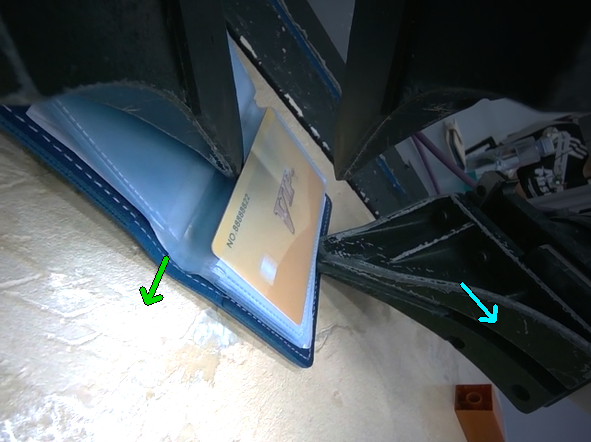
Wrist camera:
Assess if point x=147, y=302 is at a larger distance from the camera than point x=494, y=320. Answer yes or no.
No.
